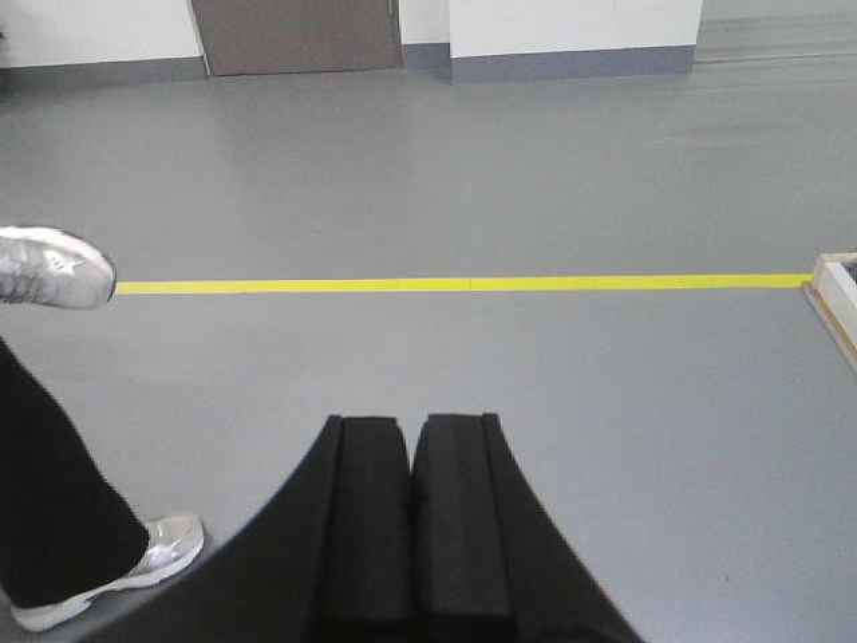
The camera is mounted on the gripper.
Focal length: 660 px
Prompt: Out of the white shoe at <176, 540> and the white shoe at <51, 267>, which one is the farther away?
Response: The white shoe at <176, 540>

